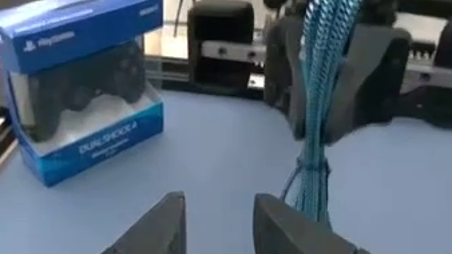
Which direction and how far sideways to align the fingertips with the blue box @ (68, 43)? Use inches. No need to be exact.

5 inches to the left

What depth would a depth sensor at the camera report for the blue box @ (68, 43)? Use inches. No need to be exact.

~18 inches

